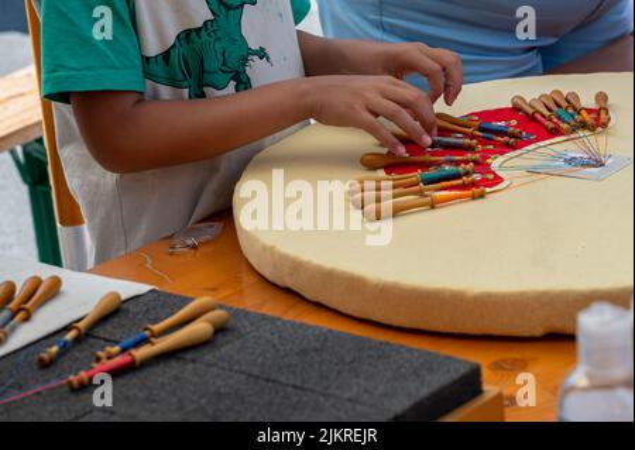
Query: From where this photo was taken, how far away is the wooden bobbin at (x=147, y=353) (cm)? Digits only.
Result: 101.6
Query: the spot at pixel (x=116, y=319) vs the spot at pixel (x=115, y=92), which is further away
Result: spot at pixel (x=115, y=92)
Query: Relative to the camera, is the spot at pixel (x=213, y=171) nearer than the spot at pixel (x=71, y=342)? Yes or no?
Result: no
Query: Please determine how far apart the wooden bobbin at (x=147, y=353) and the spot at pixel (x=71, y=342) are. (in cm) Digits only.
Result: 6.9
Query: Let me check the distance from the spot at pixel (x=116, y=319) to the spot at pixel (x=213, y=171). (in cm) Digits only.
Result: 36.2
